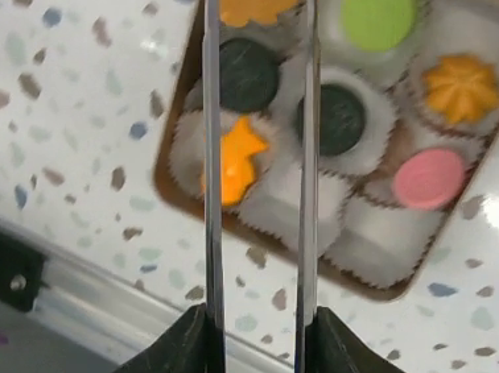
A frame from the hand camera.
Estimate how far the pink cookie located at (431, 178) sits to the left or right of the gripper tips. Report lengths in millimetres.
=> right by 102 mm
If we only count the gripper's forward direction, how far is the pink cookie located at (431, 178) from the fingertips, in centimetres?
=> 15.8 cm
